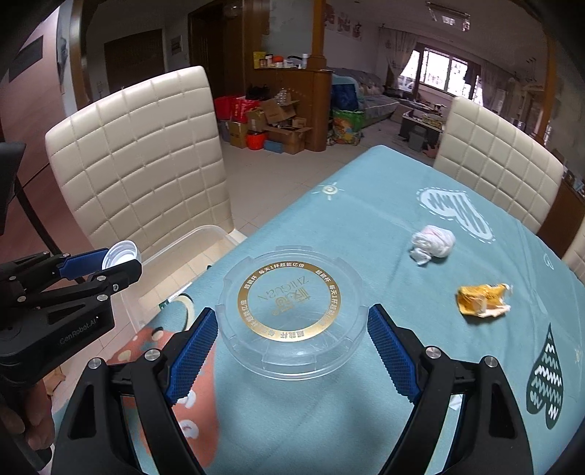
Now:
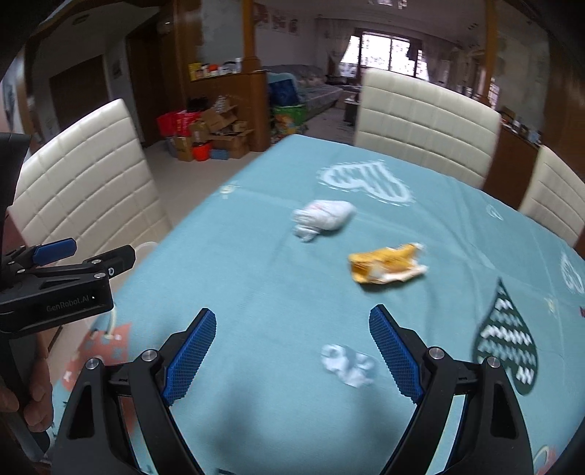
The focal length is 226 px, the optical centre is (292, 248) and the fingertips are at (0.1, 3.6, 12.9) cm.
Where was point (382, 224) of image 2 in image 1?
[474, 259]
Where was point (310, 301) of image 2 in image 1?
[427, 327]
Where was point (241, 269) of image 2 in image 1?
[360, 283]
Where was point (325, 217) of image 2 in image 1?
[440, 244]
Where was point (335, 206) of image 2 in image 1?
[446, 235]
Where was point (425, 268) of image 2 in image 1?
[508, 307]
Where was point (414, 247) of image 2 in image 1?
[504, 287]
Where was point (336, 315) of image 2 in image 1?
[447, 343]
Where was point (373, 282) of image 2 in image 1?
[478, 315]
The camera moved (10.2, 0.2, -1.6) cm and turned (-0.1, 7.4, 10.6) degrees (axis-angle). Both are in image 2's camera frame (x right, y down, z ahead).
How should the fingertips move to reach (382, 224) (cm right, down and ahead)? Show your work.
In image 1: (474, 259)
Lens distortion: too large to triangulate
Estimated depth ≈ 28.9 cm
Right of the camera ≈ 12.3 cm
Down from the camera ≈ -3.2 cm
From the fingertips = (right, down, depth) − fingertips = (12.3, -3.2, 28.9) − (0.1, 3.6, 12.9) = (12.2, -6.8, 16.0) cm
Between the fingers? no
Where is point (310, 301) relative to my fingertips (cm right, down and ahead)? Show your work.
In image 1: (427, 327)
Lens distortion: too large to triangulate
Estimated depth ≈ 21.4 cm
Right of the camera ≈ 1.8 cm
Down from the camera ≈ 5.2 cm
From the fingertips = (right, down, depth) − fingertips = (1.8, 5.2, 21.4) − (0.1, 3.6, 12.9) = (1.7, 1.6, 8.5) cm
Between the fingers? no
